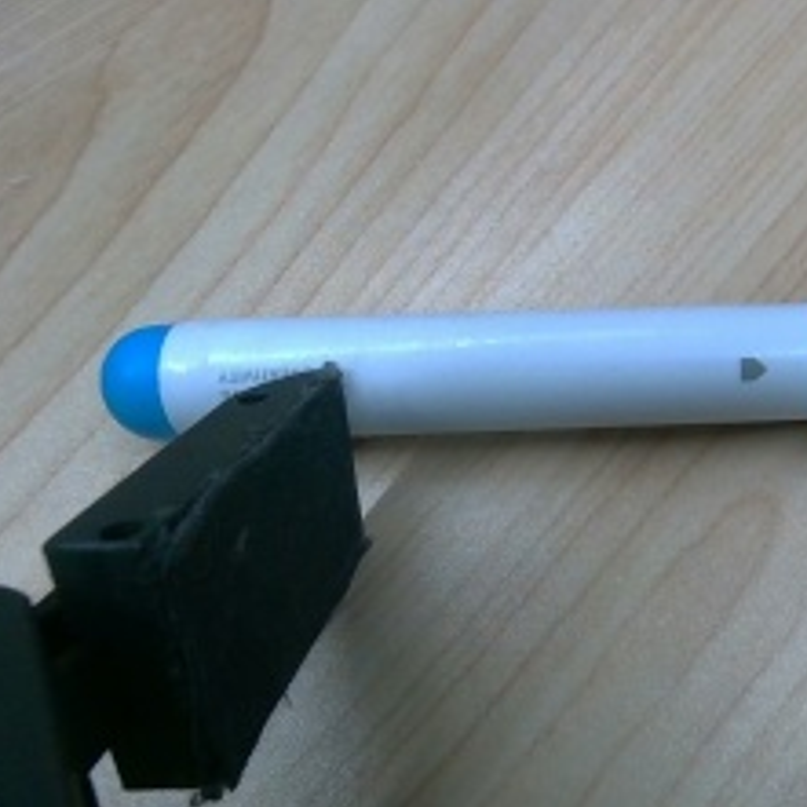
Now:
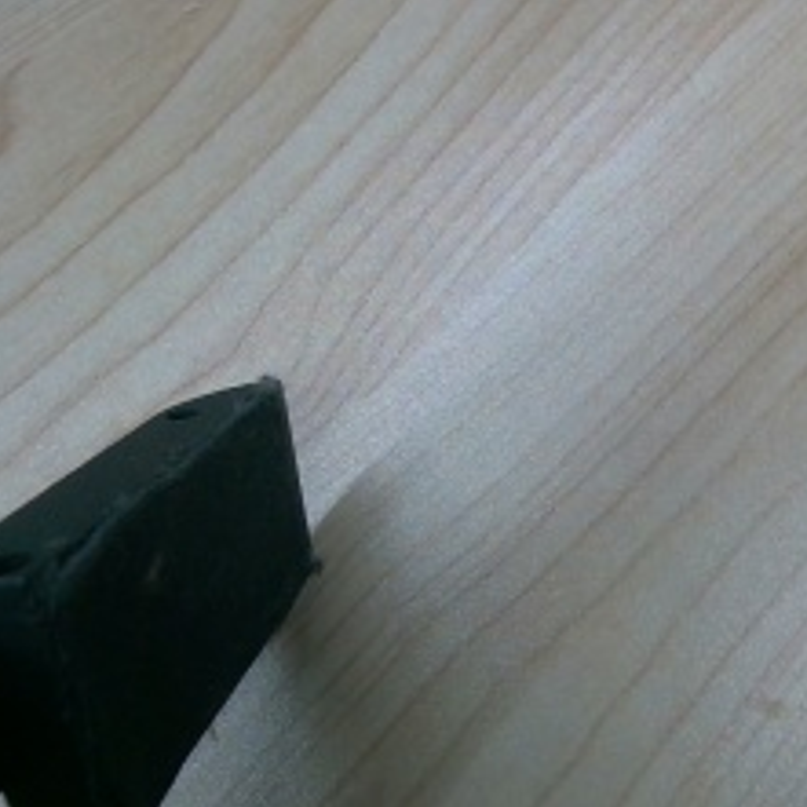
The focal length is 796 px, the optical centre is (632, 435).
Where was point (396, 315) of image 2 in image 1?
hidden
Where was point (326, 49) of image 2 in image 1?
[164, 220]
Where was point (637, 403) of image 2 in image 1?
[488, 615]
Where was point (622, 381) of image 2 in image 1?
[473, 590]
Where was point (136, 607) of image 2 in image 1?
on the gripper
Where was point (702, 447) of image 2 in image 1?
[559, 663]
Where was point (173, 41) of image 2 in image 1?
out of view
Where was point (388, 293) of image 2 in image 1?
hidden
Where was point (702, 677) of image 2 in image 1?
out of view
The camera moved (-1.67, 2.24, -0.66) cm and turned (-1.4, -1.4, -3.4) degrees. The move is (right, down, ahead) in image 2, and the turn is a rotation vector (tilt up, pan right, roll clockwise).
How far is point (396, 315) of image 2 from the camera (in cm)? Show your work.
Match in image 1: hidden, so can't triangulate
Estimated depth ≈ 10.7 cm
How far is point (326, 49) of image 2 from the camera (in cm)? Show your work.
Match in image 1: (164, 220)
Lens distortion: small
Without the rotation = (164, 220) rotated by (1.4, 1.4, 3.4) degrees = (200, 175)
Disparity in x = 200 − 326 = -126 px
Pixels from centre = 200 − 632 = -432 px
Depth = (focal length × move right − pixels from centre × move ahead) ÷ disparity = (796 × (-1.67) − (-432) × (-0.66)) ÷ (-126) = (-1329.32 − 285.12) ÷ (-126) = -1614.44 ÷ (-126) = 12.8 cm
